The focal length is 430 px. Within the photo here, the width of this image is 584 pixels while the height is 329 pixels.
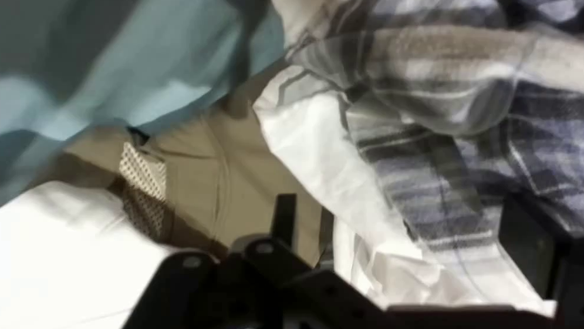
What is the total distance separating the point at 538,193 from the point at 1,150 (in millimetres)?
265

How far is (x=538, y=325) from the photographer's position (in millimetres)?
87

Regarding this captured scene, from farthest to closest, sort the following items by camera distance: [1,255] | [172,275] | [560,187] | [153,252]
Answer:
[153,252]
[1,255]
[560,187]
[172,275]

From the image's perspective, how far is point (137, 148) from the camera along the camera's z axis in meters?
0.249

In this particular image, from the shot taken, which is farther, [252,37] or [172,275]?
[252,37]

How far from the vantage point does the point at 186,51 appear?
237 mm

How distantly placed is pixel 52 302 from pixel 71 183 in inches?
2.83

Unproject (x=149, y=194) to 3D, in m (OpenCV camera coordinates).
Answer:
(-0.084, 0.018, 0.262)

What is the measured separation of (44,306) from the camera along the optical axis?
207mm

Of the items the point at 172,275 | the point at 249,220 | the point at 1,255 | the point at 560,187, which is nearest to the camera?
the point at 172,275

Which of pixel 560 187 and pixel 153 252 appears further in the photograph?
pixel 153 252

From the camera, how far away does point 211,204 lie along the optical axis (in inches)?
10.78

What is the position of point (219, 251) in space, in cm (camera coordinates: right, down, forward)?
(-4.8, 5.9, 29.3)

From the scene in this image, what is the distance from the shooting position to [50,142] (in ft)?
0.818

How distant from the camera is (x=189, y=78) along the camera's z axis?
0.797 feet

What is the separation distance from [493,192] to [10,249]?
0.690 feet

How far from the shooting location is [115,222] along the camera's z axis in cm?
22.7

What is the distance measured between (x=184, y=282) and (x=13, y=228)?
142mm

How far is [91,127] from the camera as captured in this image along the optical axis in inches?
9.78

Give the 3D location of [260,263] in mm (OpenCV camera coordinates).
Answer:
(-8, 26, 112)

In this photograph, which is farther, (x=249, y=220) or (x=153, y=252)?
(x=249, y=220)

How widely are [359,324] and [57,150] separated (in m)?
0.225

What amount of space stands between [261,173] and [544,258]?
17.1 cm
